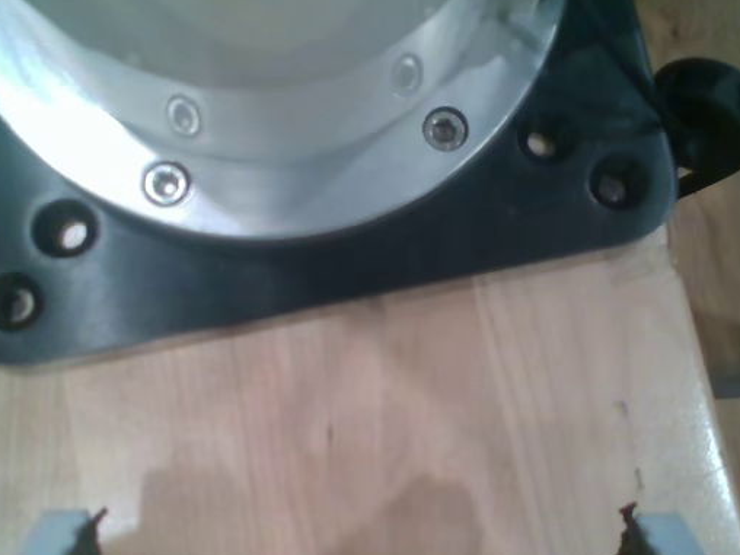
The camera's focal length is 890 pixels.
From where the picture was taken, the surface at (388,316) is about 181 mm away.
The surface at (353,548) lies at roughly 174 mm from the camera.
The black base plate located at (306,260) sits 178 mm from the camera.
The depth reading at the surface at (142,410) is 177 mm.
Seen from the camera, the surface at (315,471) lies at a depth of 176 mm.
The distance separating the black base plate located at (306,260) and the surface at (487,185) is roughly 40 mm.
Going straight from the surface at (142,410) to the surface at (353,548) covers 50 mm.
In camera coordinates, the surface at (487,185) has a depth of 180 mm.
